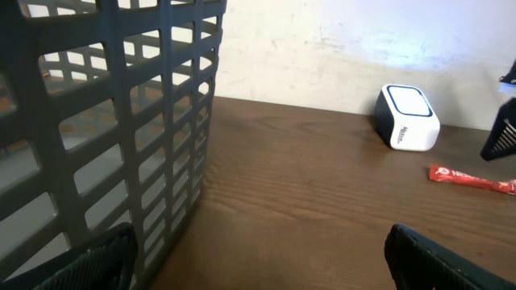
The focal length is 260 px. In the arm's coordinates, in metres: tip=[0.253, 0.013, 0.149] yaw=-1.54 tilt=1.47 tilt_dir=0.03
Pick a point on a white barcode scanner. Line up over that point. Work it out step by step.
White barcode scanner: pixel (405, 118)
Spot straight below the gripper: below the image
Offset right in the image ≈ 0.266 m
Offset up in the image ≈ 0.350 m
Image right, in the arm's axes = (cos(yaw), sin(yaw)) = (cos(-1.54), sin(-1.54)) = (0.031, -1.000)
Image up, in the arm's axes = (-sin(yaw), cos(yaw)) = (1.000, 0.031)
Move = offset right × image right + offset up × image up = 0.266 × (0.031, -1.000) + 0.350 × (1.000, 0.031) = (0.358, -0.255) m
Target = tip + move = (0.253, 0.013) + (0.358, -0.255) = (0.611, -0.242) m
Distance to move = √(0.358² + (-0.255)²) = 0.440 m
Lined up before the move (within 0.02 m)? 0.440 ≥ 0.02, so no
